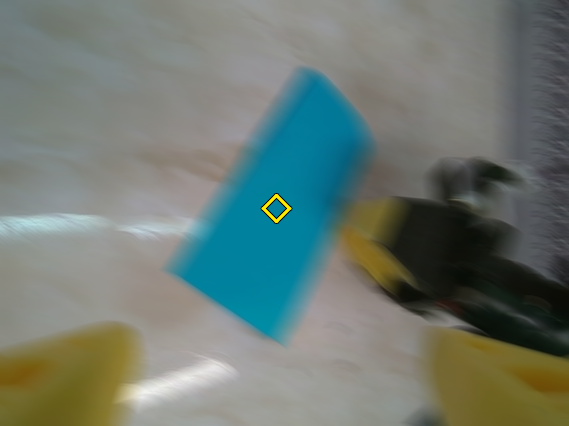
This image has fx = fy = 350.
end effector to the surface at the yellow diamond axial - 16.2 cm
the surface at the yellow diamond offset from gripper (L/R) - Left 0.4 cm
